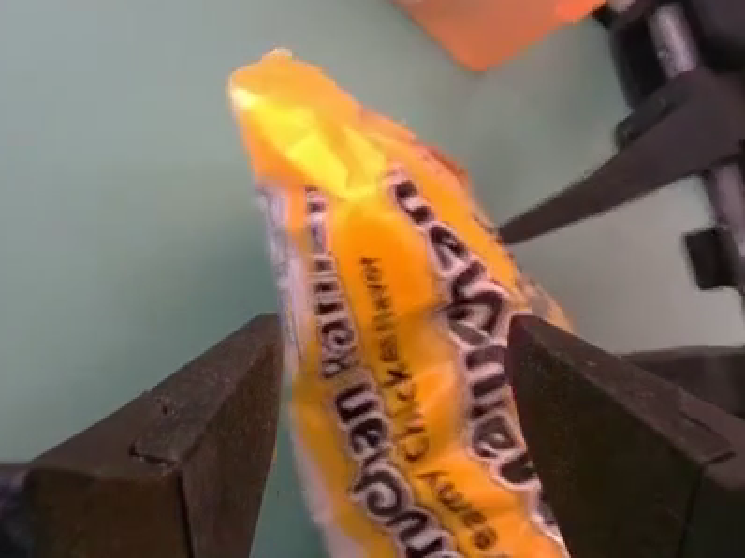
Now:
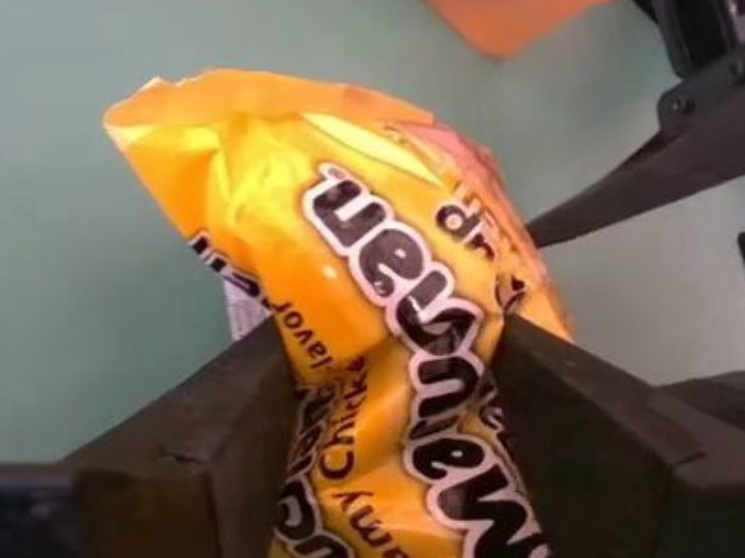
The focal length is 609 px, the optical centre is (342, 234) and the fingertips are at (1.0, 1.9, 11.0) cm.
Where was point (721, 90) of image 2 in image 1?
[650, 120]
